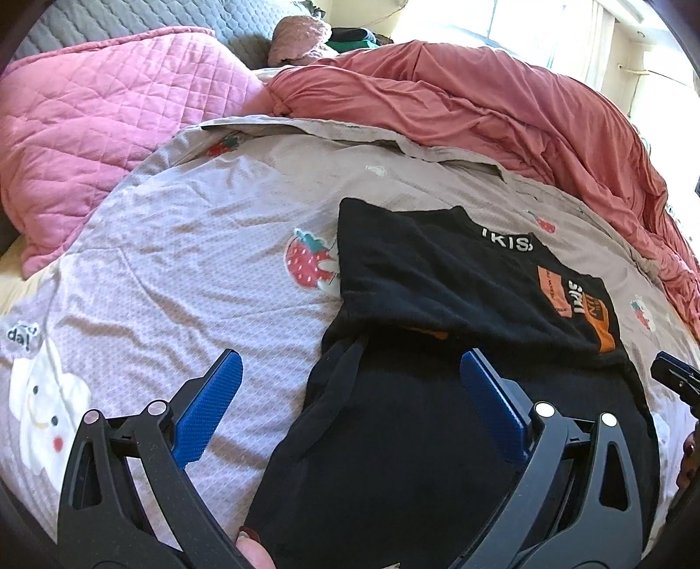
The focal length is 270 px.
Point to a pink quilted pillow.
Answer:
(101, 131)

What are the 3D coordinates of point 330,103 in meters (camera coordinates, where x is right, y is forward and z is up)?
(-0.041, 0.501, 0.384)

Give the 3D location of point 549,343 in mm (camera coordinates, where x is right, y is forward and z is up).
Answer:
(172, 180, -55)

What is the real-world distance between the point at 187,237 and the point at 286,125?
27.1 cm

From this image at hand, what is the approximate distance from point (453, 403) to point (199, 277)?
0.715 feet

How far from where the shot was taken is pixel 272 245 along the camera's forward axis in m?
0.249

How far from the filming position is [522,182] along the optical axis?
48.5cm

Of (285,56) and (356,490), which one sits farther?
(285,56)

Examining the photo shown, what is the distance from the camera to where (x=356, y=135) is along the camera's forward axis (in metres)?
0.443

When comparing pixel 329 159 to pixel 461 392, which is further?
pixel 329 159

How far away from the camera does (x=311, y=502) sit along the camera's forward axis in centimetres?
9.2

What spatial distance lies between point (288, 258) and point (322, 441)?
0.165 metres

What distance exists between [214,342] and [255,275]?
0.073 m

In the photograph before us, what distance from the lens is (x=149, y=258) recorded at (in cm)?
20.7

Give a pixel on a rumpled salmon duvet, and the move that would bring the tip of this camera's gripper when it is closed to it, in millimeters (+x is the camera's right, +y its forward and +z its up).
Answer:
[481,101], offset (303, 330, 441)

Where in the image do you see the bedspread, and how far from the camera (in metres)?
(197,263), 0.216 metres

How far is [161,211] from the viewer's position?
0.254 m

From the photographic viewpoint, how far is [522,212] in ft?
1.277

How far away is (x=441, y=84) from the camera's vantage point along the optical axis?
0.475 m

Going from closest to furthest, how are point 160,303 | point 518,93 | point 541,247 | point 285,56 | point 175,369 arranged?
point 175,369
point 160,303
point 541,247
point 518,93
point 285,56
